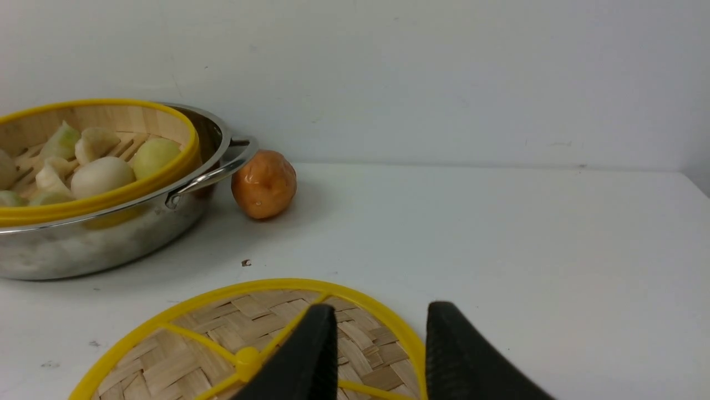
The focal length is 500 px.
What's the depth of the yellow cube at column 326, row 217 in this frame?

Not in frame

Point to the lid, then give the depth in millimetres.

column 183, row 360, 310 mm

